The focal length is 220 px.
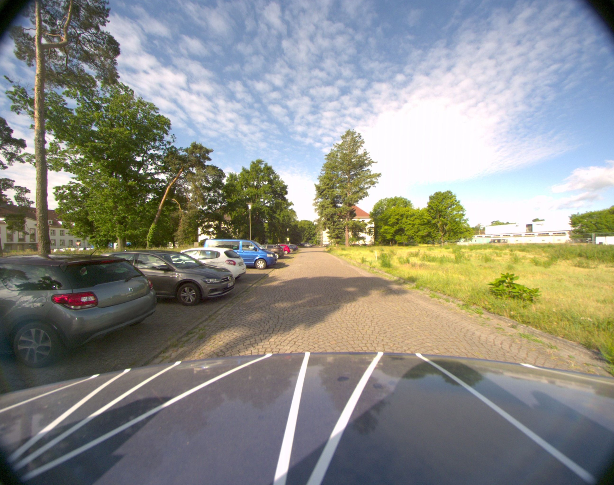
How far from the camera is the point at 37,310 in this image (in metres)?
2.80

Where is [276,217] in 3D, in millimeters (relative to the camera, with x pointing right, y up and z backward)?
(-9156, 7810, -61565)

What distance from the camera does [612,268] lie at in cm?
1045

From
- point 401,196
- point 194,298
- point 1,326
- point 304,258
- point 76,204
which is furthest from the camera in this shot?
point 401,196

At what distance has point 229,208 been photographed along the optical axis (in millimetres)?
57165

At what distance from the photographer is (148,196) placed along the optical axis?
36.6 metres

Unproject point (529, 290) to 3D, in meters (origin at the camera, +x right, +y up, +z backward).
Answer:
(6.65, -1.38, -6.49)

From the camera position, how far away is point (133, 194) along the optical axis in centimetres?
3569

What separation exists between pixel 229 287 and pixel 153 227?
3703 cm

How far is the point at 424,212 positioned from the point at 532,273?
4240 centimetres

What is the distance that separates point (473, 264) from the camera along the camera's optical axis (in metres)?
12.6

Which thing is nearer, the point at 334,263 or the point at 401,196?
the point at 334,263

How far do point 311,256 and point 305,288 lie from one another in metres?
18.6

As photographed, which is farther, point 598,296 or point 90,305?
point 598,296

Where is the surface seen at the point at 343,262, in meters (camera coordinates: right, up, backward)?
(2.96, -1.49, -18.06)

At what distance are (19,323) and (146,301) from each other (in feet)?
4.88

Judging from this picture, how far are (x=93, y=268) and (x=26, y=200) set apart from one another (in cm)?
5147

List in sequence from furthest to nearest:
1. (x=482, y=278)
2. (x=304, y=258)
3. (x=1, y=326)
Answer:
(x=304, y=258) → (x=482, y=278) → (x=1, y=326)

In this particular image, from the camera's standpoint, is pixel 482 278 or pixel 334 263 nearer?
pixel 482 278

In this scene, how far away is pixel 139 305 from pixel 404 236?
60460 millimetres

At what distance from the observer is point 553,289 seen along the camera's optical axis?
21.6 ft

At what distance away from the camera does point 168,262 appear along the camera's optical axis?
6.08m

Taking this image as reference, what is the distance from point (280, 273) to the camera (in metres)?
12.9
